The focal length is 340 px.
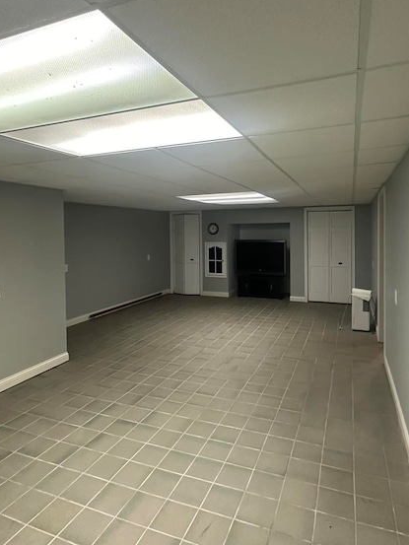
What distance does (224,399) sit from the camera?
335 centimetres

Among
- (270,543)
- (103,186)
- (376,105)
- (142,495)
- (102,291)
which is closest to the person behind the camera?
(376,105)

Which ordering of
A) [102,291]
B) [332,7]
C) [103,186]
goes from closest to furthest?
[332,7]
[103,186]
[102,291]

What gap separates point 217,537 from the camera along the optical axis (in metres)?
1.90

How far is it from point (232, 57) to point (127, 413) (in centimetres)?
297

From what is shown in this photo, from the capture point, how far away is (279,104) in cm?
137

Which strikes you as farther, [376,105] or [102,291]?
[102,291]

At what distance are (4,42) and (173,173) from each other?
2089mm

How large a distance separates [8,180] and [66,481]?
2.69 m

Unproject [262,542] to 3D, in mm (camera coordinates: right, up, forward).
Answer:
(311, -1367, 1857)

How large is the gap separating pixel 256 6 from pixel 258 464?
258cm

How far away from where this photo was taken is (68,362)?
14.4 feet

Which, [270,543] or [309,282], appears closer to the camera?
[270,543]

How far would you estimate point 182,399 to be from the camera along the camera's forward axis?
133 inches

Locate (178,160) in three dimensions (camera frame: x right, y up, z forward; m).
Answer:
(-0.18, 0.86, 2.46)

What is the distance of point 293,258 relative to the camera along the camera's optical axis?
748 centimetres

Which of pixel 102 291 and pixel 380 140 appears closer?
pixel 380 140

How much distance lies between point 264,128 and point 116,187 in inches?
103

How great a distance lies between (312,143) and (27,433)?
3078 mm

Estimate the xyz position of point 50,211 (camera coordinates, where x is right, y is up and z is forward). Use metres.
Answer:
(-1.77, 0.75, 3.99)

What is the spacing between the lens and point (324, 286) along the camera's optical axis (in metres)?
7.26

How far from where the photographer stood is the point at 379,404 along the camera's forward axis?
10.2ft

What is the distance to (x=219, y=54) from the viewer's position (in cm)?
99
